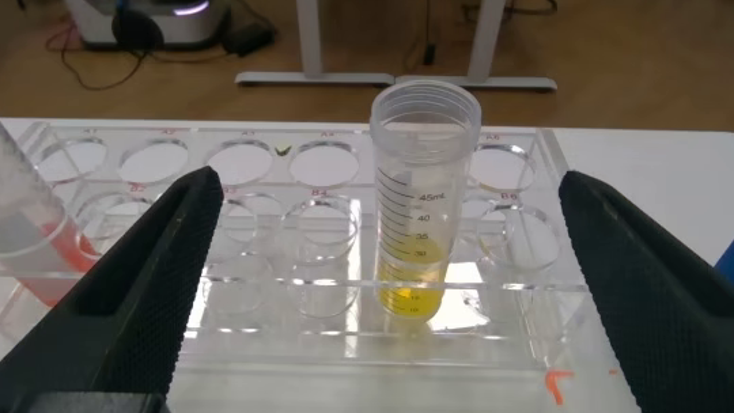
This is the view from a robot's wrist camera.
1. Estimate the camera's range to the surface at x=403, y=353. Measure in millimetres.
Approximately 206 millimetres.
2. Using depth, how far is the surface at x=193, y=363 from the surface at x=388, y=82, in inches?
Roughly 60.2 inches.
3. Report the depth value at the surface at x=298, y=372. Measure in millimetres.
I'd say 199 millimetres.
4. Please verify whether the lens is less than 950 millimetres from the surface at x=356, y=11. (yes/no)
no
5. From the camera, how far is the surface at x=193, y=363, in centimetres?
It's 20.1 centimetres away.
